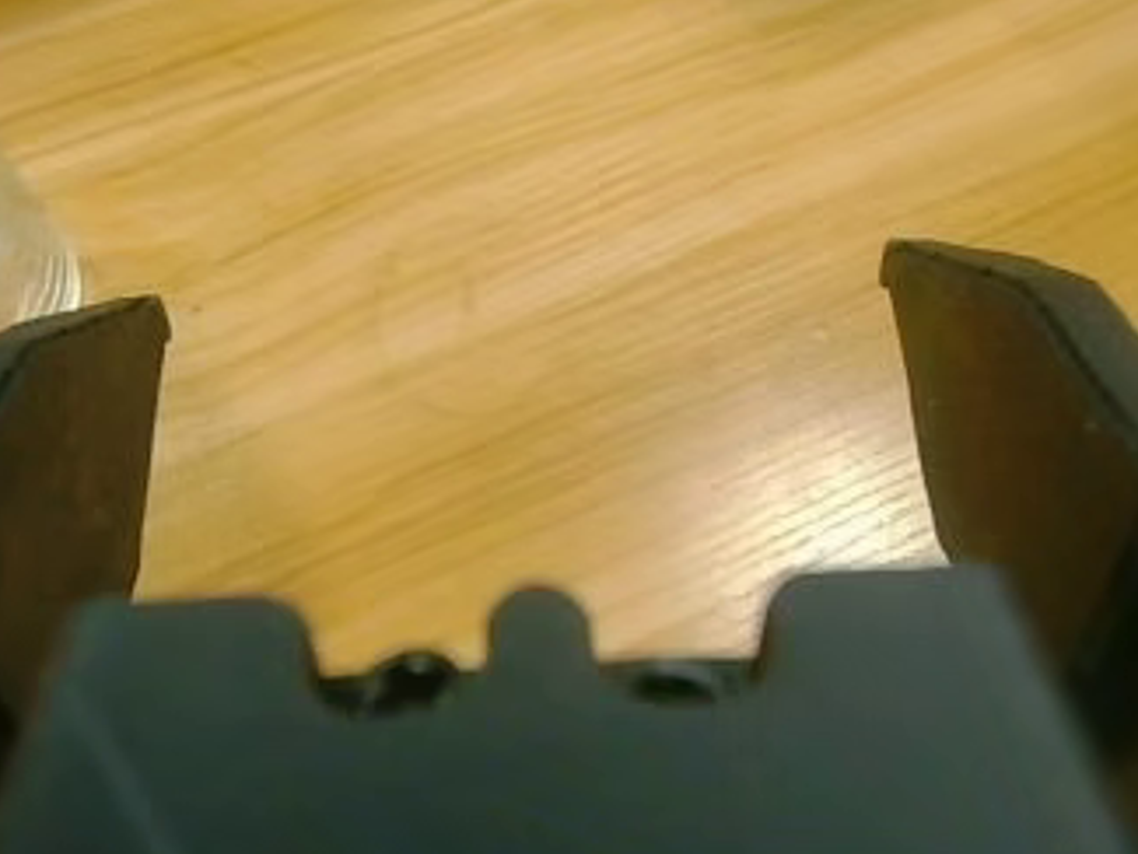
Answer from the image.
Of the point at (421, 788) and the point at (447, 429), the point at (421, 788) is higher.
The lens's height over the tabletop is twenty-eight centimetres.
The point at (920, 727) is twenty-three centimetres above the tabletop.
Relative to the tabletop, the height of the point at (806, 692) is twenty-three centimetres.
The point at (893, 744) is twenty-three centimetres above the tabletop.
